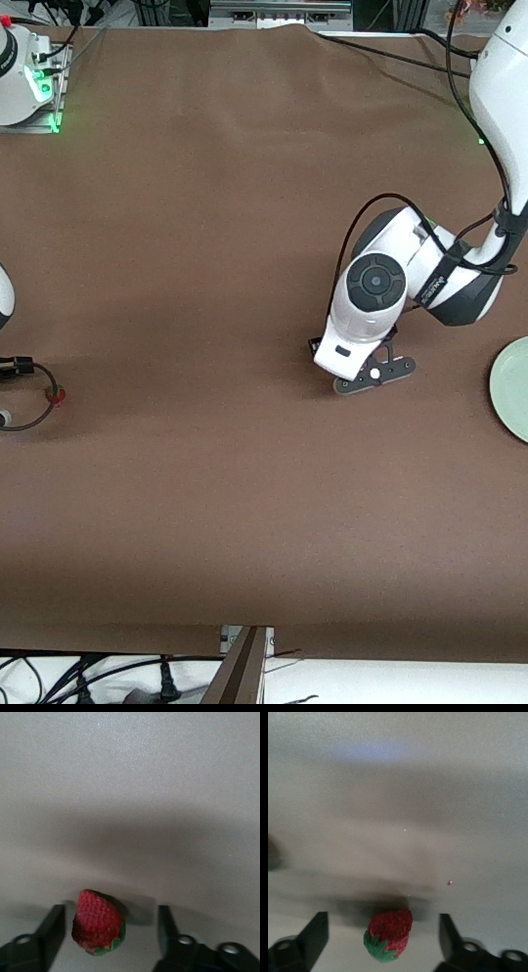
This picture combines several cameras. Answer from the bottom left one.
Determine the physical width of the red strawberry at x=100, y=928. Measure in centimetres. around 3.2 centimetres
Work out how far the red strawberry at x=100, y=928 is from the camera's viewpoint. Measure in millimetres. around 137 millimetres
